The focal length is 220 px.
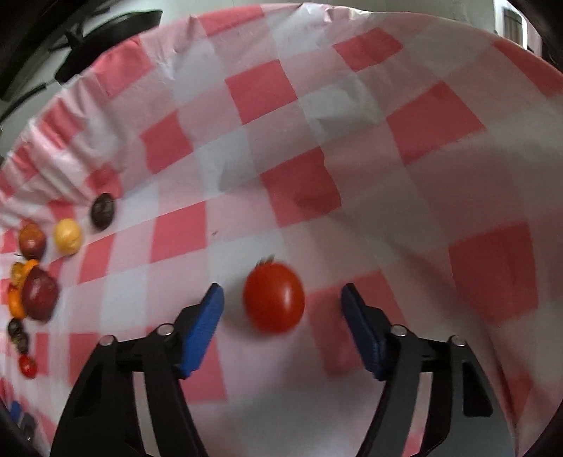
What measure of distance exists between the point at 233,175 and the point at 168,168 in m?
0.08

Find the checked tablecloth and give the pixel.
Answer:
(302, 183)

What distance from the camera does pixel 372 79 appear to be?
5.34 inches

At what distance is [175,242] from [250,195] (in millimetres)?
77

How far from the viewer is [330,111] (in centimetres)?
15.3

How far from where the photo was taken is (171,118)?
0.17 m

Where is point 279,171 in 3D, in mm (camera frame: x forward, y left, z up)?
(177, 3, 52)

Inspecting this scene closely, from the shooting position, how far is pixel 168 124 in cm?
17.8

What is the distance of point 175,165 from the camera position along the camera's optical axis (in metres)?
0.20

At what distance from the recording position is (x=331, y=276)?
0.14 metres

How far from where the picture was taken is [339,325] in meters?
0.12

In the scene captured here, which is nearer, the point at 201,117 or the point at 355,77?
the point at 355,77

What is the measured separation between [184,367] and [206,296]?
0.146 ft

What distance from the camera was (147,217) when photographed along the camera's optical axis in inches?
7.54

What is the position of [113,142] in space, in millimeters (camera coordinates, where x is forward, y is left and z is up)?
(171, 190, 101)

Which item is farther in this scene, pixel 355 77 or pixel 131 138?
pixel 131 138

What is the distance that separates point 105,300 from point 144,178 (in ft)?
0.46

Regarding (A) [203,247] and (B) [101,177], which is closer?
(A) [203,247]
